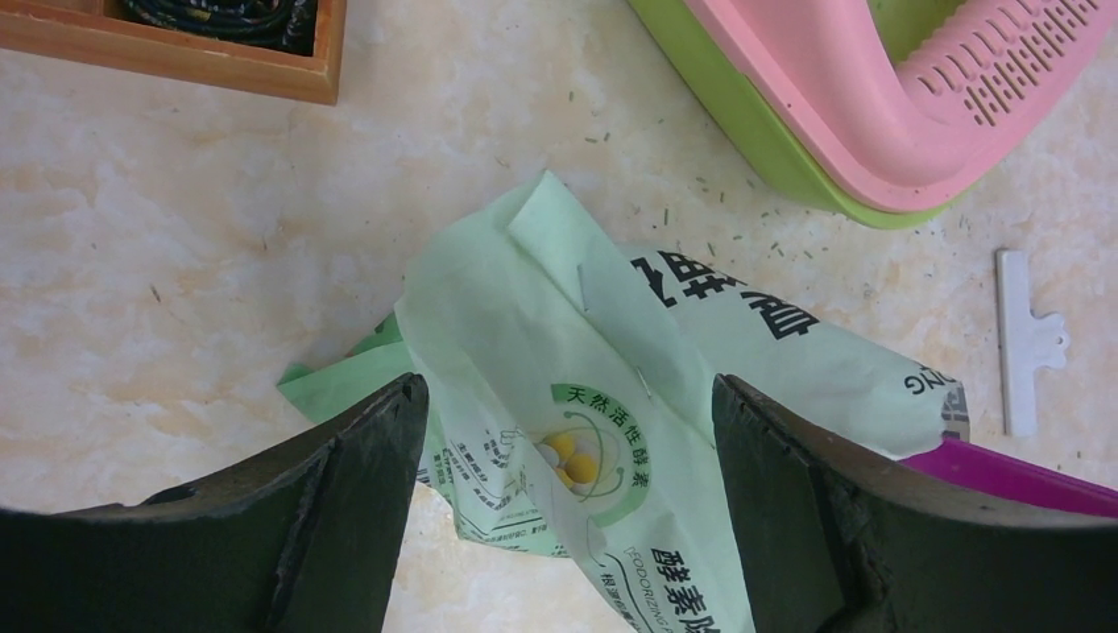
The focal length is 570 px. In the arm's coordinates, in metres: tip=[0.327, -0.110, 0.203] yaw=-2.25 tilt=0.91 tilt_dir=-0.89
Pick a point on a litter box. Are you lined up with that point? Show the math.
Litter box: pixel (874, 98)
Where the gripper would land, going straight down: (550, 382)
Gap right in the picture: about 0.168 m
Gap up in the picture: about 0.123 m
Picture right, in the arm's axes = (cos(yaw), sin(yaw)) = (cos(-2.25), sin(-2.25)) = (-0.628, -0.778)
Picture up, in the arm's axes = (-sin(yaw), cos(yaw)) = (0.778, -0.628)
Move = gap right * picture right + gap up * picture up = 0.168 * (-0.628, -0.778) + 0.123 * (0.778, -0.628) = (-0.010, -0.208) m
Goal = tip + move = (0.327, -0.110) + (-0.010, -0.208) = (0.317, -0.318) m
Distance to move = sqrt((-0.010)^2 + (-0.208)^2) = 0.208 m
Lined up (within 0.02 m)? 0.208 >= 0.02, so no
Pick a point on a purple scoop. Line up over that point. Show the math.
Purple scoop: pixel (960, 462)
Where the gripper would land, going straight down: (550, 382)
Gap right in the picture: about 0.136 m
Gap up in the picture: about -0.029 m
Picture right, in the arm's axes = (cos(yaw), sin(yaw)) = (cos(-2.25), sin(-2.25)) = (-0.628, -0.778)
Picture up, in the arm's axes = (-sin(yaw), cos(yaw)) = (0.778, -0.628)
Move = gap right * picture right + gap up * picture up = 0.136 * (-0.628, -0.778) + (-0.029) * (0.778, -0.628) = (-0.108, -0.088) m
Goal = tip + move = (0.327, -0.110) + (-0.108, -0.088) = (0.219, -0.198) m
Distance to move = sqrt((-0.108)^2 + (-0.088)^2) = 0.139 m
Already lined up (within 0.02 m)? 0.139 >= 0.02, so no
